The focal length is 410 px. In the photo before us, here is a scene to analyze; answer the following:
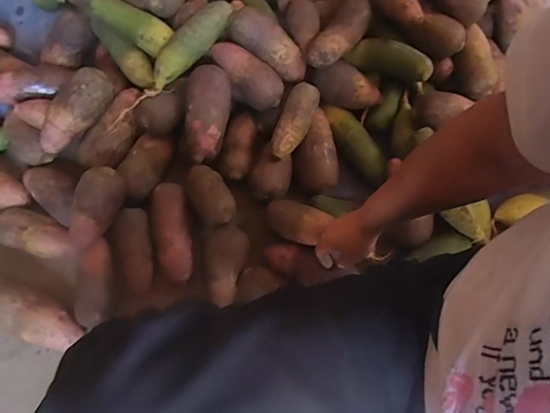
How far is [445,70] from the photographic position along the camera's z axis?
77.8 cm

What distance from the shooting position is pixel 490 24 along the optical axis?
0.837 metres

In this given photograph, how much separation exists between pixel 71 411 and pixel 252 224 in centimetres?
51.9

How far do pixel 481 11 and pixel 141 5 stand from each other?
62.6cm

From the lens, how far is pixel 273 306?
31.6cm

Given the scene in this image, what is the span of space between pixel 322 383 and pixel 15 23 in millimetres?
1004

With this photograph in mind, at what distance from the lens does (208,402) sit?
25.6 centimetres

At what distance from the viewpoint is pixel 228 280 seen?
674 millimetres

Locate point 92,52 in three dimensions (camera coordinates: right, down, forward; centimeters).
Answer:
(-37.3, -31.6, 83.0)

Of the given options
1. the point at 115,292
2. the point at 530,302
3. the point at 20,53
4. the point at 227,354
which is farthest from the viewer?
the point at 20,53

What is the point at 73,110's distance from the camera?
690 millimetres

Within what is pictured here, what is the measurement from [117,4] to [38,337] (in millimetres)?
576

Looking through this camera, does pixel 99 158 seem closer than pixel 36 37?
Yes

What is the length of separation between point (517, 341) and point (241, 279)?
1.638 feet

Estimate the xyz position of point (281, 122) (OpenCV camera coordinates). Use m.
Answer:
(0.011, -0.148, 0.714)

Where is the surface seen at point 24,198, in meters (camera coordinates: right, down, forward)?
(-0.456, -0.015, 0.739)

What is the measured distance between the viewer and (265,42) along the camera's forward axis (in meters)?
0.707

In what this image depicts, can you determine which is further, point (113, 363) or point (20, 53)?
point (20, 53)

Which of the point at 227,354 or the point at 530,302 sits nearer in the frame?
the point at 530,302

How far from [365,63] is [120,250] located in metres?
0.551

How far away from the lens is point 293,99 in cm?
71.5

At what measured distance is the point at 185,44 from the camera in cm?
69.1

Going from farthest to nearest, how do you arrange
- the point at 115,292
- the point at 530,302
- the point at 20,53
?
the point at 20,53 > the point at 115,292 > the point at 530,302
